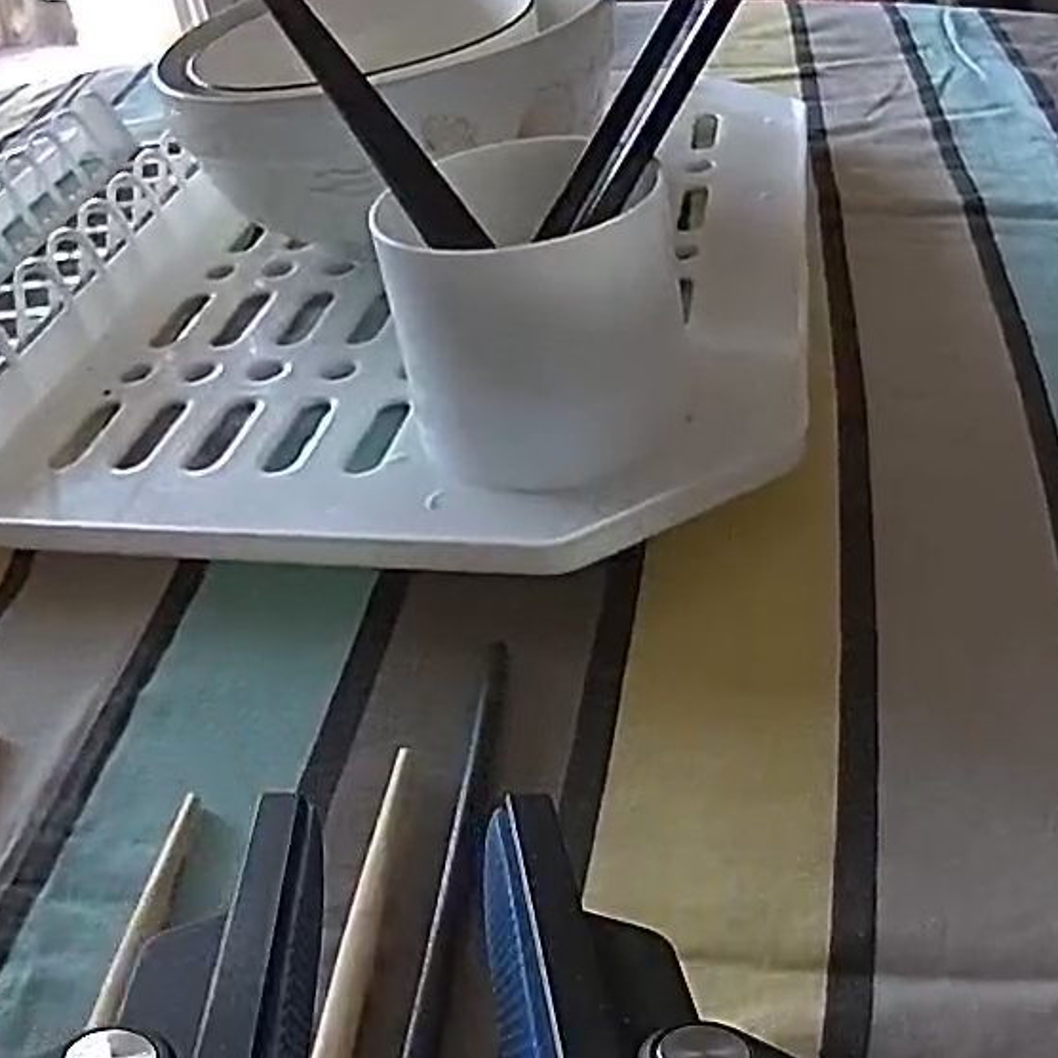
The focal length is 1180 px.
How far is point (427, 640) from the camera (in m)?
0.25
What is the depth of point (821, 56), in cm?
48.2
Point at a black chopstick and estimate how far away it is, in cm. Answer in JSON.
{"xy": [311, 48], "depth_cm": 26.9}
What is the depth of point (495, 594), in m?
0.26
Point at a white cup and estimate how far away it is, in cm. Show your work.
Location: (545, 356)
Edges: (400, 340), (678, 291)
Size in the image = sqrt((678 - 400)^2 + (340 - 291)^2) = 282 px
Physical size ≈ 6.2 cm
Distance from the camera = focal length * physical size / size in the image = 1180 * 6.2 / 282 = 25.9 cm
